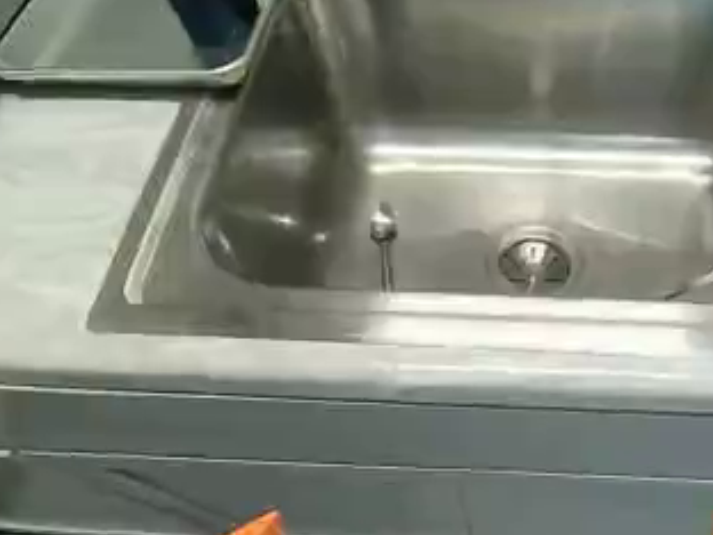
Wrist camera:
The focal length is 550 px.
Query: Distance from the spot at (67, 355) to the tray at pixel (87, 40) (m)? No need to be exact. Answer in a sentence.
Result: It comes to 0.32 meters.
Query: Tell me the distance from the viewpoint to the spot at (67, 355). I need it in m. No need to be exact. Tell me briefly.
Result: 0.43 meters, roughly.
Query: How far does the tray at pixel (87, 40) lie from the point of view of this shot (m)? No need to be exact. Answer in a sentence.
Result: That's 0.61 meters.
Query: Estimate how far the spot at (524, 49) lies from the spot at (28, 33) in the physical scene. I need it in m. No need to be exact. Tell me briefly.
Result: Just about 0.48 meters.
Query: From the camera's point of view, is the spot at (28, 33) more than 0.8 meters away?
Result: No.
